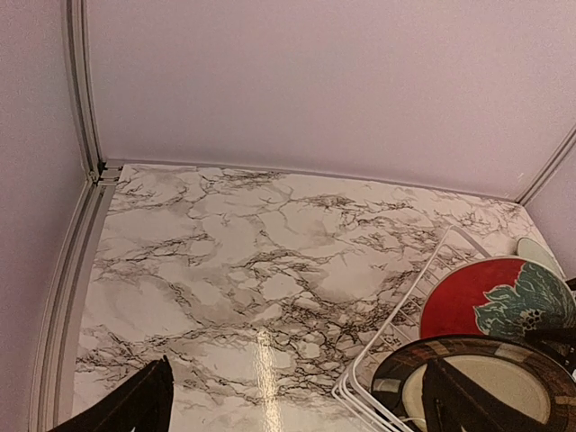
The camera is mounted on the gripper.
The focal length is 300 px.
the plate at 518,375 side-to-side offset (centimeters; count left as positive):
-18.7
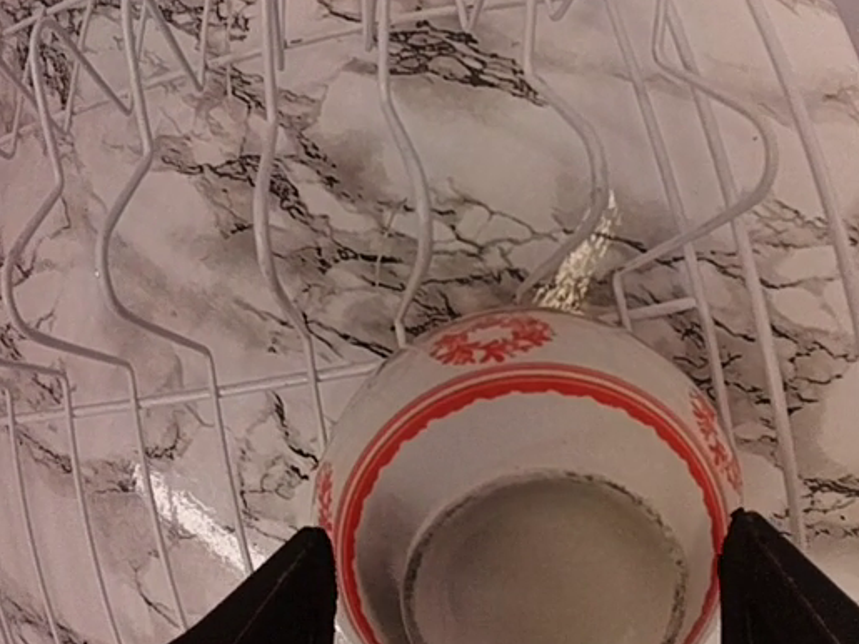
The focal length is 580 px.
the dish rack at 654,50 side-to-side offset (centimeters; use signs: + is left):
-5.1
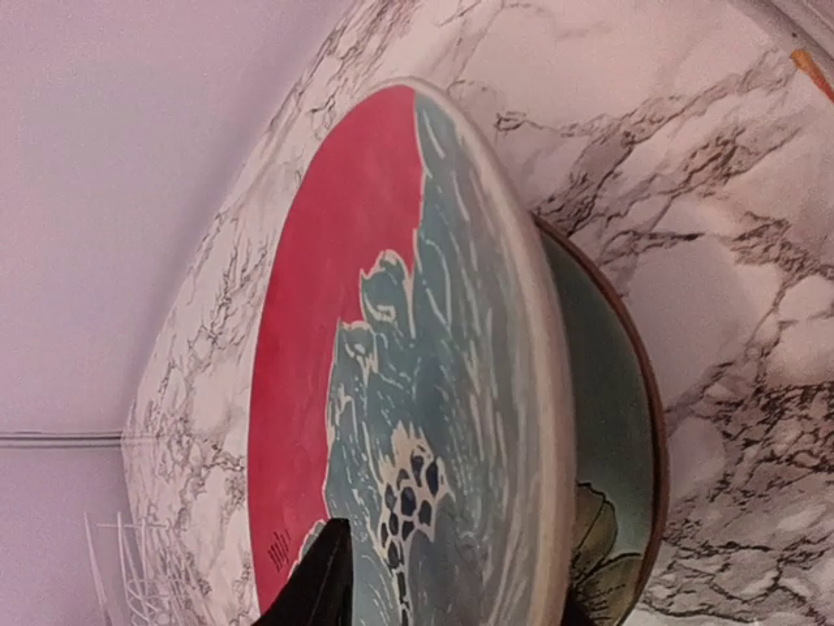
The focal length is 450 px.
the plate at 620,433 side-to-side offset (centimeters; count left as positive):
-4.7
